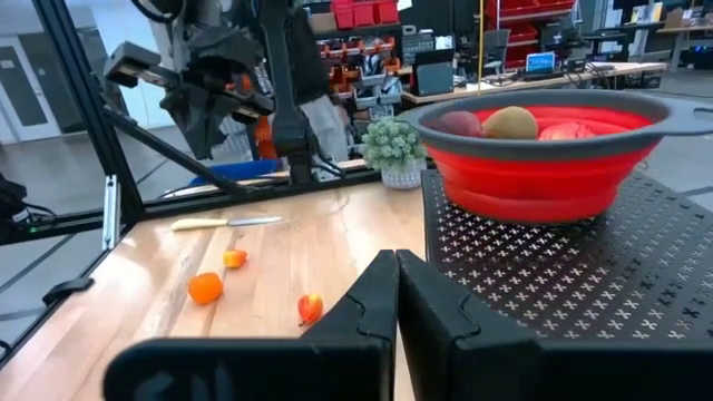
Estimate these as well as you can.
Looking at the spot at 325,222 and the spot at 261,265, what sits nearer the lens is the spot at 261,265.
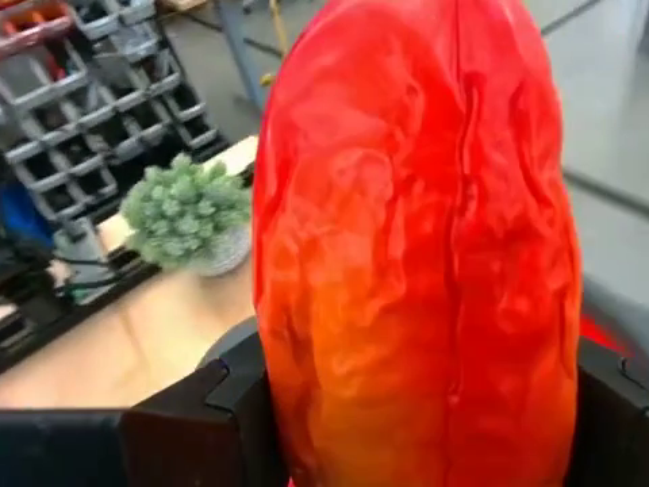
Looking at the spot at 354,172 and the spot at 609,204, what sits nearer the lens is the spot at 354,172.
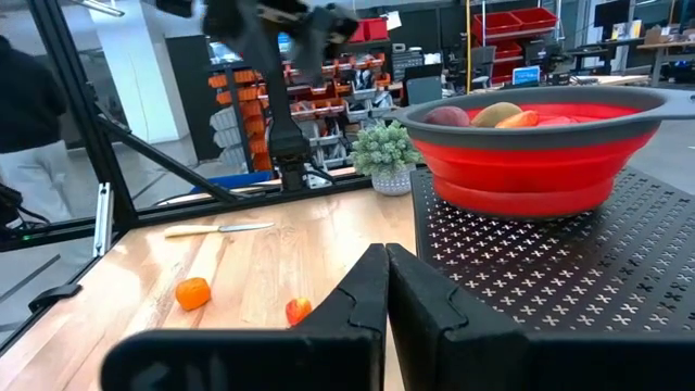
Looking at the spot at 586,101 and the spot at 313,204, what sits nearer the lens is the spot at 586,101.
